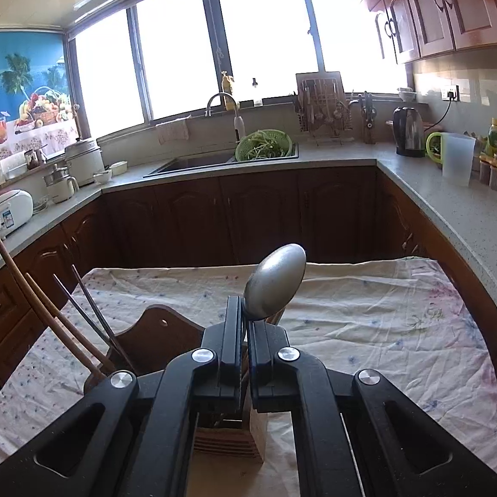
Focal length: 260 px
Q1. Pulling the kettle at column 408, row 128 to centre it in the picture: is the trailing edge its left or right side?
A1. right

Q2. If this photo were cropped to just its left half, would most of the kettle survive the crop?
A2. no

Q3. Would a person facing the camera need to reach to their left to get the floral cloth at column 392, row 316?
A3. yes

